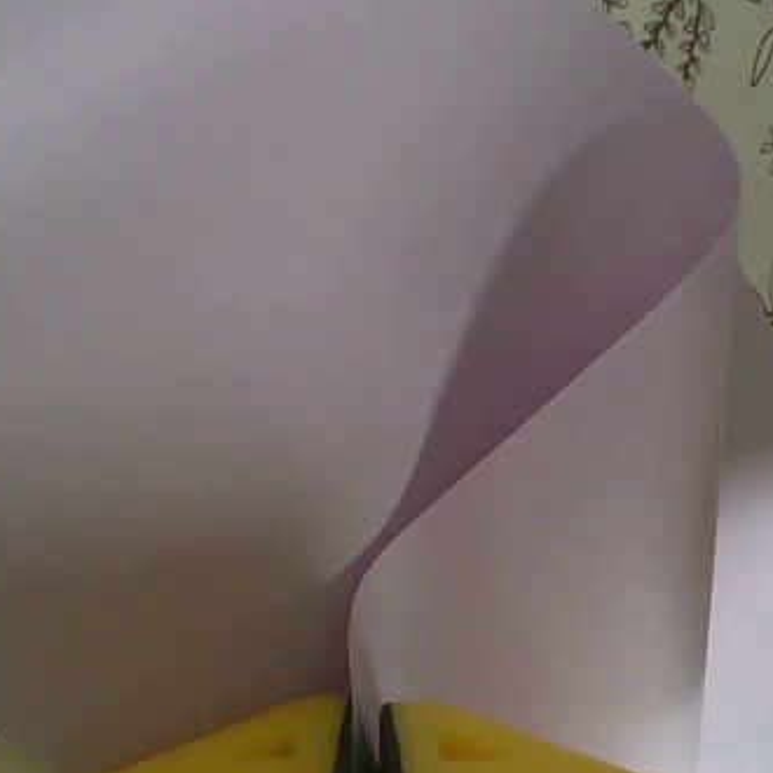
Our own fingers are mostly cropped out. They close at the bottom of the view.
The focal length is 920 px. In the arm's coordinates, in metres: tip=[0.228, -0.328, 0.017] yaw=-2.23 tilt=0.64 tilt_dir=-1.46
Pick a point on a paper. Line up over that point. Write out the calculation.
Paper: at (603, 312)
Spot straight below the gripper: (357, 731)
Offset right in the image ≈ 0.033 m
Offset up in the image ≈ 0.044 m
Image right, in the arm's axes = (cos(yaw), sin(yaw)) = (cos(-2.23), sin(-2.23)) = (-0.612, -0.790)
Image up, in the arm's axes = (-sin(yaw), cos(yaw)) = (0.790, -0.612)
Move = offset right × image right + offset up × image up = 0.033 × (-0.612, -0.790) + 0.044 × (0.790, -0.612) = (0.015, -0.053) m
New position = tip + move = (0.228, -0.328) + (0.015, -0.053) = (0.243, -0.381) m
Distance to move = √(0.015² + (-0.053)²) = 0.055 m
Lined up before moving (within 0.02 m)? 0.055 ≥ 0.02, so no
